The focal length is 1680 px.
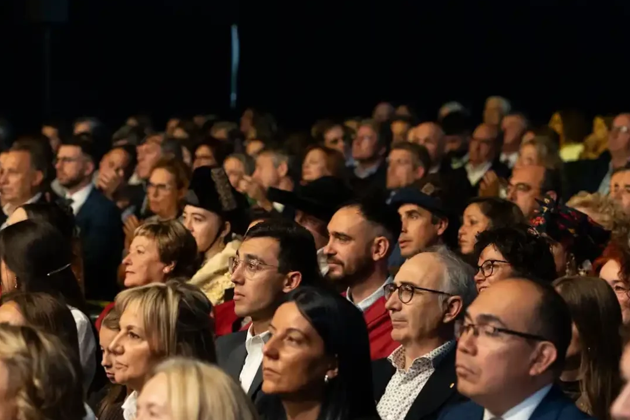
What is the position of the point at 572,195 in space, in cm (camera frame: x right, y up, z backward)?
(155, 8, -1029)

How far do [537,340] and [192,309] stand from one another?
47.0 inches

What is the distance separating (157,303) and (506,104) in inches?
366

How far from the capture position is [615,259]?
5.37 meters

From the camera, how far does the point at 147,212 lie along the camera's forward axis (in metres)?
9.13

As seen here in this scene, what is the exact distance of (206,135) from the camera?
448 inches

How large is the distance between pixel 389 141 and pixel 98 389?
5.33 m

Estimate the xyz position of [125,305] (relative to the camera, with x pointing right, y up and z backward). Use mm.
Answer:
(-519, -263, -4607)

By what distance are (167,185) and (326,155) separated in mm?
1571

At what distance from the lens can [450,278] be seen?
484 cm

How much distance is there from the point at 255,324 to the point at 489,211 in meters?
1.57

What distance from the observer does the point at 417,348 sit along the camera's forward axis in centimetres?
477

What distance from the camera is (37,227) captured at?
5829mm

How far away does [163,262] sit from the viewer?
6014 millimetres

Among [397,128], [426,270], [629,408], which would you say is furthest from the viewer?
[397,128]

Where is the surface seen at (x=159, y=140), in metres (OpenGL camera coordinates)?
(-0.98, 0.44, -10.61)

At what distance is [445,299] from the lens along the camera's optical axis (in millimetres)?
4793

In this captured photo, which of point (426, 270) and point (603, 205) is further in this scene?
point (603, 205)

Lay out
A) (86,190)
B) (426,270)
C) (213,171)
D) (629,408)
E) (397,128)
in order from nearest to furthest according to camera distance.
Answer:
(629,408), (426,270), (213,171), (86,190), (397,128)

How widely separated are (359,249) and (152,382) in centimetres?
252

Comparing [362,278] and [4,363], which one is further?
[362,278]

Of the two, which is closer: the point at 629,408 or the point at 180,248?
the point at 629,408

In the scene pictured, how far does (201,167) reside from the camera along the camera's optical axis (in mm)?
7181
